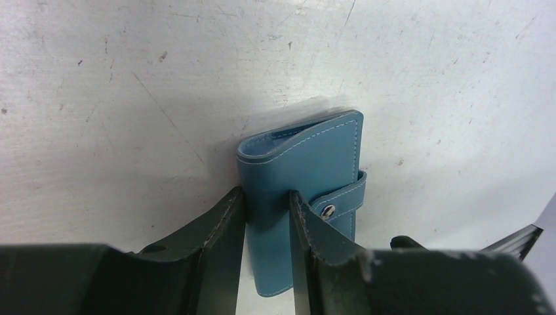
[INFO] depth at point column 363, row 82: 159 mm
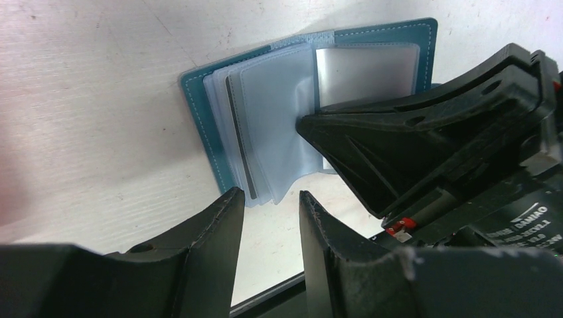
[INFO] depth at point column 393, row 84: 196 mm
